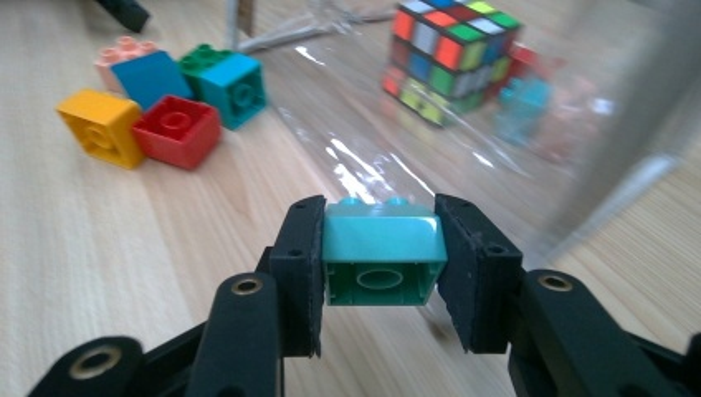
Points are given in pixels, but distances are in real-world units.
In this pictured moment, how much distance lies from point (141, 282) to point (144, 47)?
0.528ft

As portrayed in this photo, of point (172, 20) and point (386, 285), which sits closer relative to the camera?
point (386, 285)

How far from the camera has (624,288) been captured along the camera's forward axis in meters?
0.17

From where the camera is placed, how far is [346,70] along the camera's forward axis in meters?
0.27

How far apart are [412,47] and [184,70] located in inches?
5.55

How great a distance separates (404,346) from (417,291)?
0.167 feet

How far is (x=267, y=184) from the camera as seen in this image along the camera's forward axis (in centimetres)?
19.4

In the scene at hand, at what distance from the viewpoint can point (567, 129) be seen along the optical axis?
0.24 metres

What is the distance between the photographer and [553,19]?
0.35 m

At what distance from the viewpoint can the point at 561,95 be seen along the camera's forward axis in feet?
0.85

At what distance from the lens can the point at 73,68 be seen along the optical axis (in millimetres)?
249

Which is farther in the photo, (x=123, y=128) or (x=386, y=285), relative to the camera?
(x=123, y=128)

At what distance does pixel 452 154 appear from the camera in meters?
0.22

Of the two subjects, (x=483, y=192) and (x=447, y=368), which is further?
(x=483, y=192)

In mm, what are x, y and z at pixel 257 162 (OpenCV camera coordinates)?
(-52, -20, 203)

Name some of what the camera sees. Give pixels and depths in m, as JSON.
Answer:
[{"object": "teal brick", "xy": [381, 248], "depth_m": 0.090}]

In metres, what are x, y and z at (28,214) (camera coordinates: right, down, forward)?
(-0.154, 0.007, 0.172)

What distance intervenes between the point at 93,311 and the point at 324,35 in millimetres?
253
